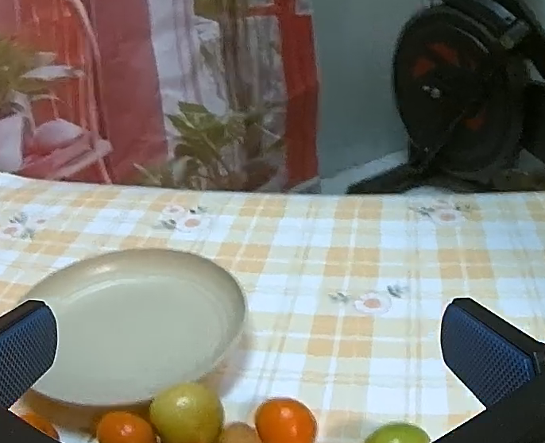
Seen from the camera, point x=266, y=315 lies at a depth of 49 centimeters.
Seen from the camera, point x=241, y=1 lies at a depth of 105 centimeters.
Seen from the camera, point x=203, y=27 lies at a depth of 101 centimeters.
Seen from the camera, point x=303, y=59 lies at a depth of 119 centimeters.
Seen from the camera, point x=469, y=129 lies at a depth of 149 centimeters.
